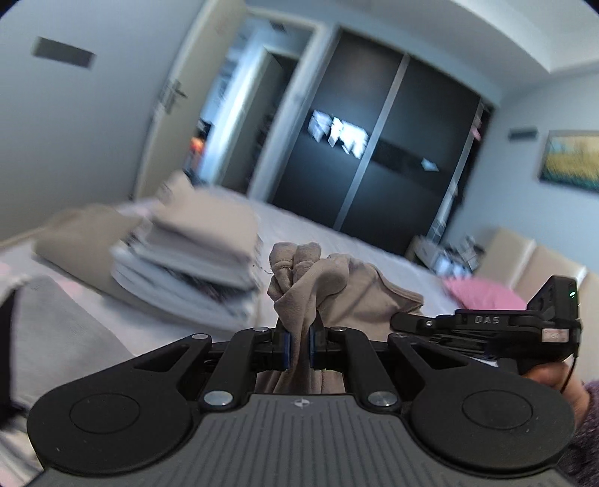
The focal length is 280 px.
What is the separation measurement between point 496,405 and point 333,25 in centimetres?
311.7

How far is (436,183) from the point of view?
2416mm

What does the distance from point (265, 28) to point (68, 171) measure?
3.055m

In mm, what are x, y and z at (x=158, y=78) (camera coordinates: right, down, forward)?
(-1052, -1265, 1543)

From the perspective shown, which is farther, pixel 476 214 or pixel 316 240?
pixel 476 214

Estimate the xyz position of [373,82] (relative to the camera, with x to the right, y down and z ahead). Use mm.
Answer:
(655, -1590, 2222)

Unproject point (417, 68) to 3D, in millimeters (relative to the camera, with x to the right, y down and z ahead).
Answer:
(1110, -1796, 2139)

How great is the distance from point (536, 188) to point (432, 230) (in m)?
1.164

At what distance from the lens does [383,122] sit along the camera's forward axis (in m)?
2.309

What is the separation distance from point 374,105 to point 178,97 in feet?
5.627

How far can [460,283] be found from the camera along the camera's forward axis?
4.445 ft

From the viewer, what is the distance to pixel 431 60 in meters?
2.130

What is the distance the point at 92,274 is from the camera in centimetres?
42.5

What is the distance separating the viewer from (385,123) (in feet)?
7.570

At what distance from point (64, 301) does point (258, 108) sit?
4.105 m

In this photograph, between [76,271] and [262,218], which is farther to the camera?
[262,218]

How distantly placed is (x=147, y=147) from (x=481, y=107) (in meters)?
3.176

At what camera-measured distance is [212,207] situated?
1.563ft

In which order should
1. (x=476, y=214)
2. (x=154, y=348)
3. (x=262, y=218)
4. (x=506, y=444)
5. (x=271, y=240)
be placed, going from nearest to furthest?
(x=506, y=444) → (x=154, y=348) → (x=271, y=240) → (x=262, y=218) → (x=476, y=214)

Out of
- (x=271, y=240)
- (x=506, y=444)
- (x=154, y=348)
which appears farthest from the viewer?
(x=271, y=240)

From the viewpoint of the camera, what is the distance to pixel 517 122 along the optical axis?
6.047 ft

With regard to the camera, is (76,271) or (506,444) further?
(76,271)

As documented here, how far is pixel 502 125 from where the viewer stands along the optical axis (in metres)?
2.070
